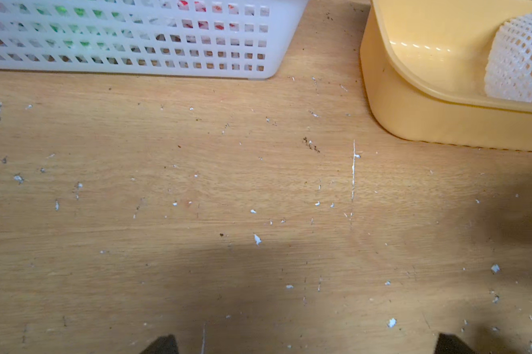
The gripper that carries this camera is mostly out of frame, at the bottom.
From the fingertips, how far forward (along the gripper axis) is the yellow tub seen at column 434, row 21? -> About 11.2 inches along the axis.
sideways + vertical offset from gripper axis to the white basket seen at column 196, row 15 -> Slide 2.7 inches left and 4.3 inches up.
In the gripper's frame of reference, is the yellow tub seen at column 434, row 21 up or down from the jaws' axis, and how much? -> Move the gripper 4.6 inches up.
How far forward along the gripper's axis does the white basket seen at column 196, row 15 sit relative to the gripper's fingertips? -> The white basket seen at column 196, row 15: 5.9 inches.
